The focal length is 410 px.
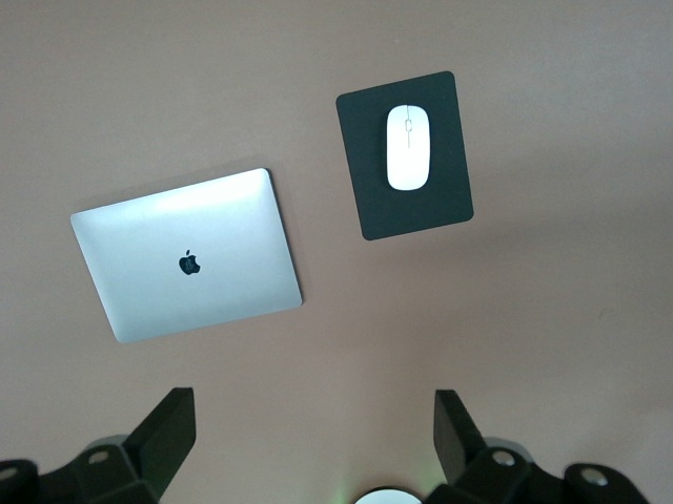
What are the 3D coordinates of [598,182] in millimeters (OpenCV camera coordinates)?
(372, -107, 580)

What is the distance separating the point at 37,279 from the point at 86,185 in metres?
0.174

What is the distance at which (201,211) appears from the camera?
1.938 ft

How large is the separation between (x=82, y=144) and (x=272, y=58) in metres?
0.299

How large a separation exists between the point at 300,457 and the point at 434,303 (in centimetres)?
35.0

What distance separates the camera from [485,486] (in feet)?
0.315

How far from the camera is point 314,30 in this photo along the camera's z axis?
1.771 feet

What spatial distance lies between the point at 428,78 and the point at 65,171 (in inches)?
20.98

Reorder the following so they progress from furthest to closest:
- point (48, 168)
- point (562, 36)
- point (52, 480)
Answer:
point (48, 168) → point (562, 36) → point (52, 480)

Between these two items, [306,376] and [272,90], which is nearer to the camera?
[272,90]

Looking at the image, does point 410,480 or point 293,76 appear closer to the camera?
point 293,76

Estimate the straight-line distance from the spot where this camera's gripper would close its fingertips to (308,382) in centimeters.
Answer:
51.5

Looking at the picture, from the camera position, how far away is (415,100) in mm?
558

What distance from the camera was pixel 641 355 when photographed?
0.640m

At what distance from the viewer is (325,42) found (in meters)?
0.543

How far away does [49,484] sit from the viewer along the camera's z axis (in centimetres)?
10.5

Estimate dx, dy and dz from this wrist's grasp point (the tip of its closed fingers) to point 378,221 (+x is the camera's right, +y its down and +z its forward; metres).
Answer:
(0.066, -0.114, 0.432)

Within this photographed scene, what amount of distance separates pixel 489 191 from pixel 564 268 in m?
0.167

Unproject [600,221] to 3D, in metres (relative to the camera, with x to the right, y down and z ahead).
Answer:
(0.383, -0.052, 0.592)

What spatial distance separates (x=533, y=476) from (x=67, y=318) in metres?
0.719

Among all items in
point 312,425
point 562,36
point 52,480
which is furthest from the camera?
point 312,425

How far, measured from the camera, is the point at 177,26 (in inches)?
21.29

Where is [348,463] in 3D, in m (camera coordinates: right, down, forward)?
(0.015, 0.354, 0.692)

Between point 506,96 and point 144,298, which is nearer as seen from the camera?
point 506,96

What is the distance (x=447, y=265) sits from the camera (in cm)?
61.1

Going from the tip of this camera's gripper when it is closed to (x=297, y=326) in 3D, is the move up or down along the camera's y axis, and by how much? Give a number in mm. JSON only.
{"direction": "down", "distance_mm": 46}

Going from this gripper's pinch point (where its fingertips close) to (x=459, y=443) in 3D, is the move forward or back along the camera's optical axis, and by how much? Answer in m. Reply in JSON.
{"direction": "back", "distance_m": 0.047}
